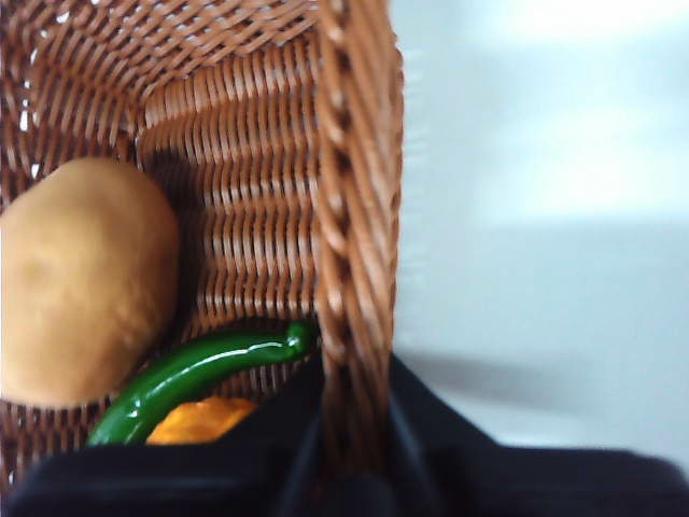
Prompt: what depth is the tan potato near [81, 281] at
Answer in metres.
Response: Depth: 0.158 metres.

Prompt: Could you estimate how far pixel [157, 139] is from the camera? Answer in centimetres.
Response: It's 21.6 centimetres away.

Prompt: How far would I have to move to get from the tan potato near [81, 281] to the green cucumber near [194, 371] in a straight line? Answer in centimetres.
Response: Approximately 4.6 centimetres.

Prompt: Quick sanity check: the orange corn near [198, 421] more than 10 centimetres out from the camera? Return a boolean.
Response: True

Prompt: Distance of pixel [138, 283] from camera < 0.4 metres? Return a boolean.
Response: True

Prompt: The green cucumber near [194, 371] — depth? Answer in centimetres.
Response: That's 16.2 centimetres.

